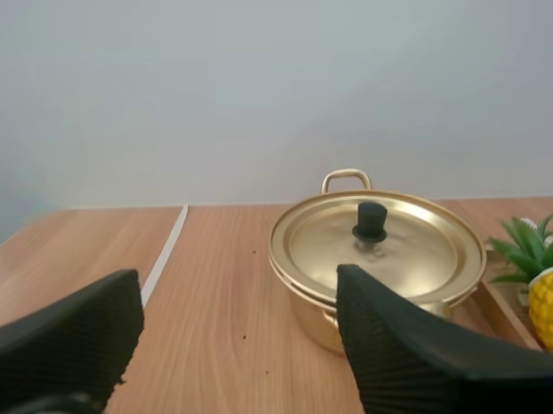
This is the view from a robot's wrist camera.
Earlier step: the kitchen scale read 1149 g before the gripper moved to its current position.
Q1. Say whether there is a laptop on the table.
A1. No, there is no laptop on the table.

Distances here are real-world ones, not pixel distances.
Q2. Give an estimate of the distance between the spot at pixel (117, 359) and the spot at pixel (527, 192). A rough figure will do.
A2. around 56 cm

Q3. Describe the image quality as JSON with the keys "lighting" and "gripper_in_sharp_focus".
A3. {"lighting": "soft and even", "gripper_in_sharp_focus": false}

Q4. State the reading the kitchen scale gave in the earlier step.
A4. The kitchen scale read 1149 g.

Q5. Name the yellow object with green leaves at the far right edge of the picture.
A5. A pineapple-shaped decoration or toy

